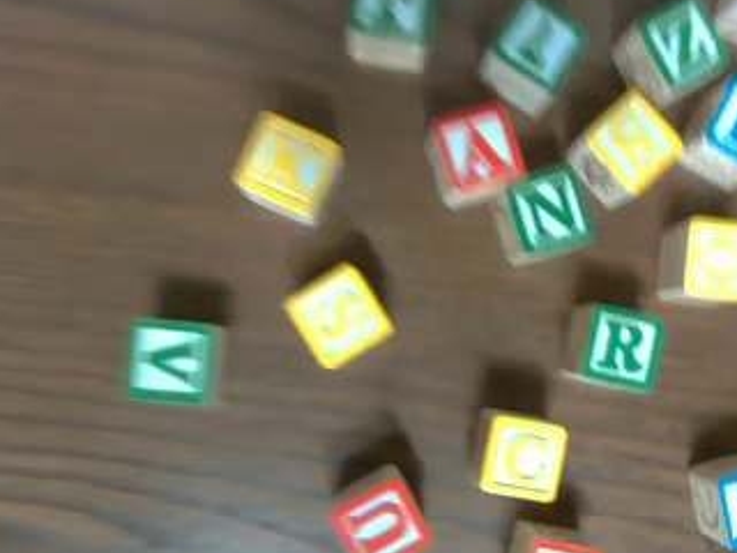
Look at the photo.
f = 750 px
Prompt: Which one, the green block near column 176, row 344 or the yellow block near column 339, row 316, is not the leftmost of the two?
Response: the yellow block

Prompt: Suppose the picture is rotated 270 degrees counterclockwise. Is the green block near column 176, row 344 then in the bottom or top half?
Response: top

